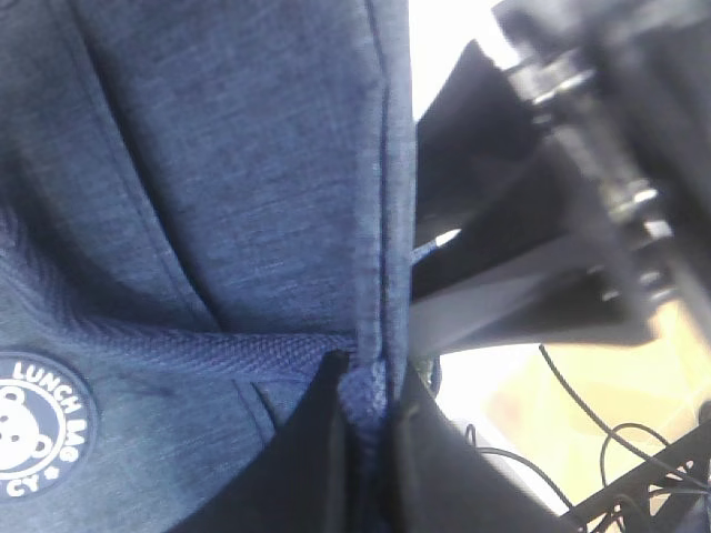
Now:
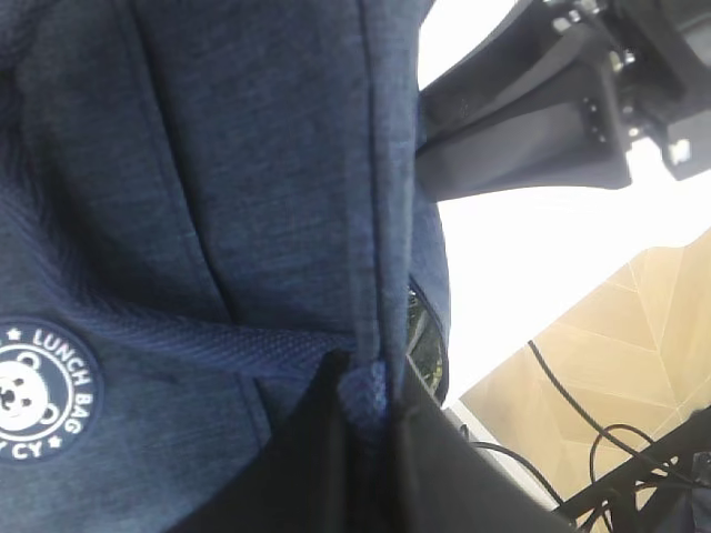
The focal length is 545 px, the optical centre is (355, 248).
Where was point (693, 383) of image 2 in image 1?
[704, 375]
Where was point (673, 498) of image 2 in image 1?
[688, 504]
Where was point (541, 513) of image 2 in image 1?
on the gripper
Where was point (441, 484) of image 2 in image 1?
on the gripper
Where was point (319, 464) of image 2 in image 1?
on the gripper
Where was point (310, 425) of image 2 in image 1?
on the gripper
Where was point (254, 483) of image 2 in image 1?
on the gripper
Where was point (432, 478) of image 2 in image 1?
on the gripper
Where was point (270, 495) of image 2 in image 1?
on the gripper
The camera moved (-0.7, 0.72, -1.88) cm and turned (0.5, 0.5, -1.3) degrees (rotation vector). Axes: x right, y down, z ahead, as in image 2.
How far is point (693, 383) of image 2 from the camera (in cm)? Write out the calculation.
In image 1: (704, 375)
Lens distortion: small
Corrected for the turn = (704, 375) rotated by (-0.5, -0.5, 1.3) degrees = (695, 387)
Shift in y = 387 - 383 = 4 px, too small to triangulate
Estimated depth ≈ 159.4 cm
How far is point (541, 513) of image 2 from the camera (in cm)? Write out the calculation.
In image 1: it moves with the camera, so can't triangulate
Estimated depth ≈ 6.5 cm
